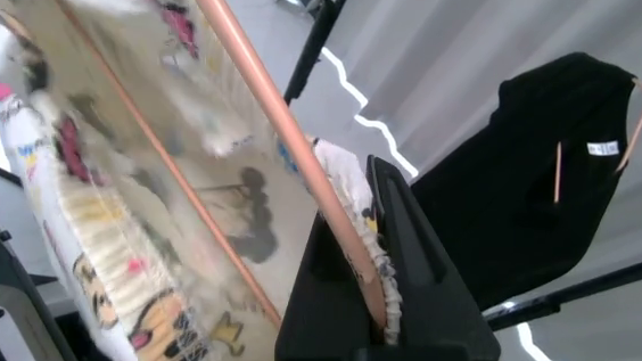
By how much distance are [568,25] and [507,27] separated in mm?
192

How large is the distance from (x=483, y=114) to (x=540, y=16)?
1.191 ft

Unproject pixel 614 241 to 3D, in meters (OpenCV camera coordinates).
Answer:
(0.912, 0.192, 1.103)

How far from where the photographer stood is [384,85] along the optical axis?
65.21 inches

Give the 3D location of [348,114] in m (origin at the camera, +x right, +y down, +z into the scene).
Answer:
(0.133, -0.317, 1.755)

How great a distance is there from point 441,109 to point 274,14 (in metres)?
1.032

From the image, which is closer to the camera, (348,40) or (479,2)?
(479,2)

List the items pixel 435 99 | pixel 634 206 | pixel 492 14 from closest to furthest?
pixel 634 206 < pixel 492 14 < pixel 435 99

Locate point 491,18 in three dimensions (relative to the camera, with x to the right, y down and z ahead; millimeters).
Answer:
(585, -556, 1233)

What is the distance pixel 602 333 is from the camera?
122.8 centimetres

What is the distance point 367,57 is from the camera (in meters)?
1.731

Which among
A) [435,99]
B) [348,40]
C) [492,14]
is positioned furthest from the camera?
[348,40]

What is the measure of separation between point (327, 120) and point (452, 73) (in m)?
0.571

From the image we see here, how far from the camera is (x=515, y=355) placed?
1409 mm

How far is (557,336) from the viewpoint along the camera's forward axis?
137.2 cm

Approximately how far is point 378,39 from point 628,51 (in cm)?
94.9

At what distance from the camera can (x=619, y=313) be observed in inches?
45.82

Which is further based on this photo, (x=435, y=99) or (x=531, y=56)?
(x=435, y=99)

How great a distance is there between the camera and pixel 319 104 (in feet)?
5.620

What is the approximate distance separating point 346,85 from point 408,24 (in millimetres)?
455

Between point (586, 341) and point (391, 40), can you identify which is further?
point (391, 40)

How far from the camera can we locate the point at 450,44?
54.77 inches

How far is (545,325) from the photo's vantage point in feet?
4.567
